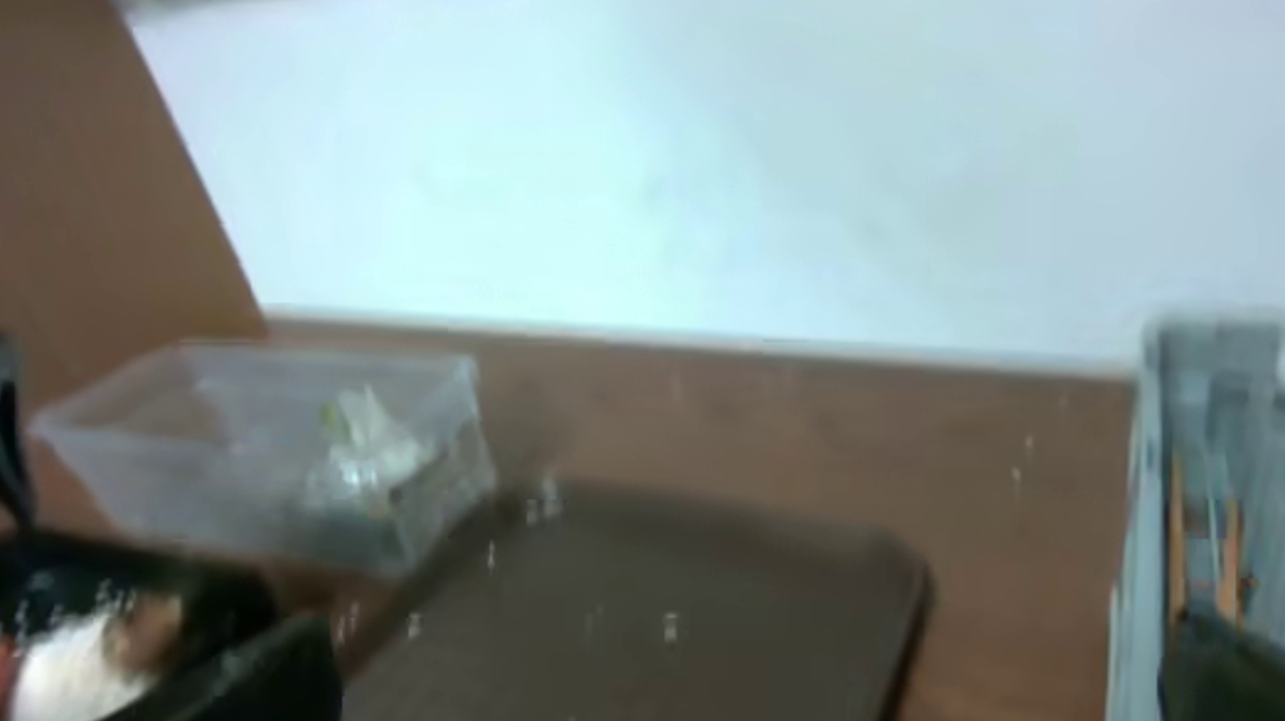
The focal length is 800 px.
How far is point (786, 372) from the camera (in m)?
0.69
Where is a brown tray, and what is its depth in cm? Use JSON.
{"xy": [633, 682], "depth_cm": 41.1}
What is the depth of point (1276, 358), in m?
0.45
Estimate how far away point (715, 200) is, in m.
0.68
